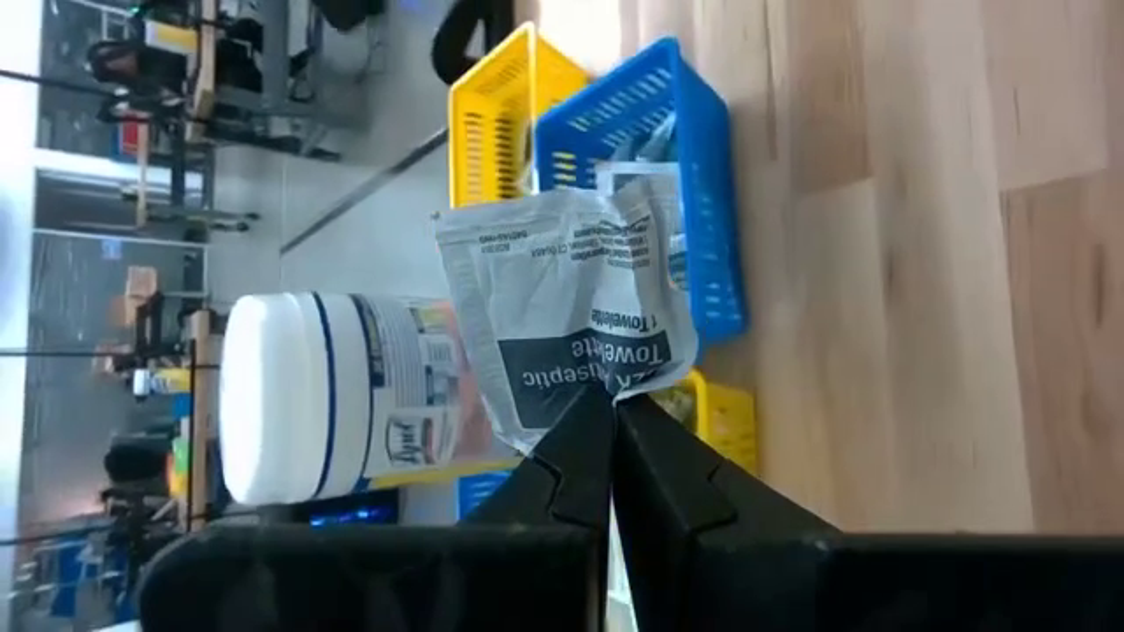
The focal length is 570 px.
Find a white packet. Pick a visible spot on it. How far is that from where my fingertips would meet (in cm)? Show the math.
Where the fingertips would meet: at (619, 420), depth ~ 11.0 cm
White packet: at (571, 308), depth ~ 9.8 cm
Ahead = object depth - fingertip depth = 9.8 - 11.0 = -1.2 cm
Right of the fingertips ~ -0.9 cm
Down from the fingertips ~ -2.1 cm
Total distance = sqrt(ahead**2 + right**2 + down**2) = sqrt((-1.2)**2 + (-0.9)**2 + (-2.1)**2) = 2.6 cm
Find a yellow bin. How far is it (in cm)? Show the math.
Location: (517, 88)
Edge pixels: (450, 201), (545, 41)
Span in the image = sqrt((545 - 450)**2 + (201 - 41)**2) = 186 px
True span ~ 13.6 cm
Distance from the camera = focal length * true span / span in the image = 570 * 13.6 / 186 = 41.7 cm
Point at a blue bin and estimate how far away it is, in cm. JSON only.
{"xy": [654, 88], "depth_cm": 30.1}
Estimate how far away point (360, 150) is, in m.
3.214
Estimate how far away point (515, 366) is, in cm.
10.4
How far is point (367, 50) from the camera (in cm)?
319.0
